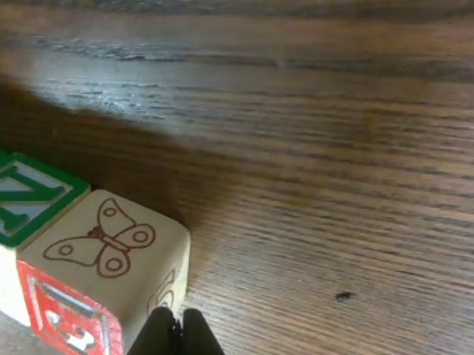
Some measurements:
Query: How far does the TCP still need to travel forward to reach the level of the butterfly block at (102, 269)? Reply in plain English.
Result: The axial distance from the jaws to the butterfly block at (102, 269) is 0.008 meters.
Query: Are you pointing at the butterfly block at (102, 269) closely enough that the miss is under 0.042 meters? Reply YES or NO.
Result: YES
